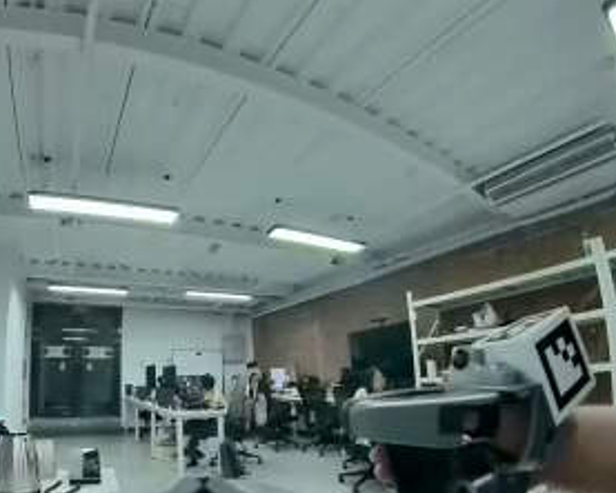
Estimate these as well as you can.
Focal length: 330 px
**Question:** How far back from the lens is the surface at <294, 220> (metres)? Roughly is fine.
**Answer:** roughly 4.0m

**Question:** Estimate the distance that separates the surface at <83, 109> and the surface at <67, 287>. I need it in metres. Roughly is fine.
**Answer:** roughly 3.3m

**Question:** what's the real distance the surface at <321, 103> to the surface at <294, 220>
I need it in metres. Roughly is fine.
**Answer:** roughly 2.0m

**Question:** How far off is the surface at <176, 232> from whoever took this picture (metres)? Roughly is fine.
**Answer:** roughly 3.4m

